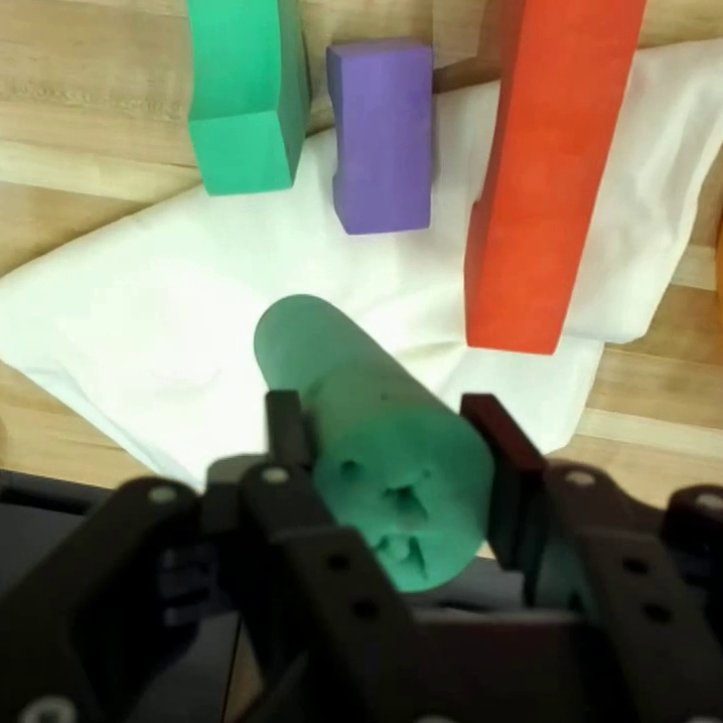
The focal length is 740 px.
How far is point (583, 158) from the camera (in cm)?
25.6
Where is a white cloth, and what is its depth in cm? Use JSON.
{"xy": [130, 319], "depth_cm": 43.0}
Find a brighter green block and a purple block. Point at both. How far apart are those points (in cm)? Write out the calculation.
Brighter green block: at (247, 108), depth: about 28.4 cm
Purple block: at (384, 138), depth: about 30.5 cm
Difference in the image plane: about 5.7 cm
Depth difference = 30.5 - 28.4 = 2.1 cm
Distance = sqrt(difference in the image plane^2 + depth difference^2) = sqrt(5.7^2 + 2.1^2) = 6.1 cm
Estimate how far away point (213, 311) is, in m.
0.415
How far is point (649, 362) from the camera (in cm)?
43.4
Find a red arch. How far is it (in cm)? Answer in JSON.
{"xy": [544, 198], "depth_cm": 26.7}
